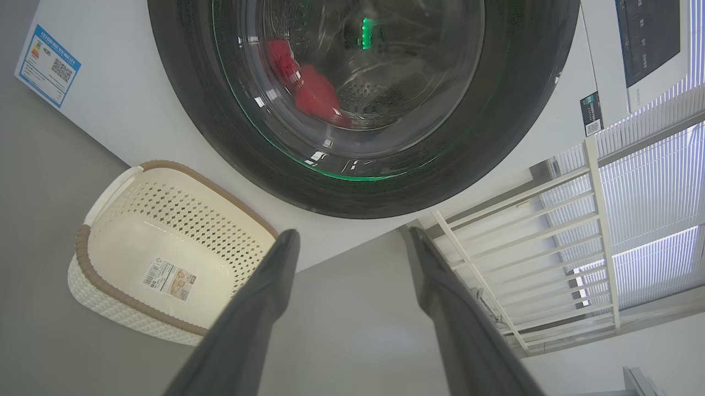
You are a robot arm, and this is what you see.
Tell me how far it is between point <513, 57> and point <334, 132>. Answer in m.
0.267 metres.
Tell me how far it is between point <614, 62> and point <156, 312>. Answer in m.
0.706 metres.
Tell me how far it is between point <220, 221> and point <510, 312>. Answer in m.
1.964 metres.
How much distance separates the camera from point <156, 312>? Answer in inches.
14.1 inches.
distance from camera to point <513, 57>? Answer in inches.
12.6 inches.
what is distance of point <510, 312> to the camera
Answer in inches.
69.5 inches.
